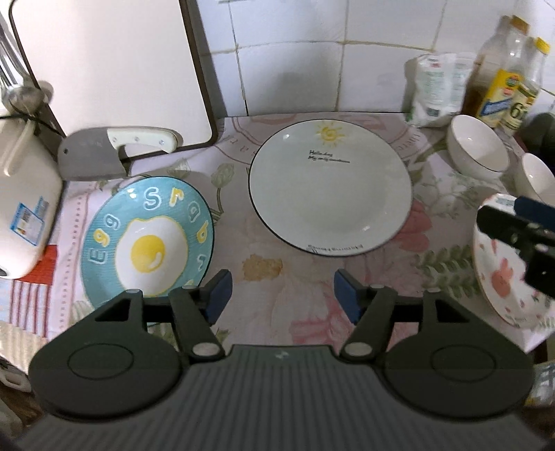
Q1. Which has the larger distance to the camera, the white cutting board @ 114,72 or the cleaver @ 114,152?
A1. The cleaver.

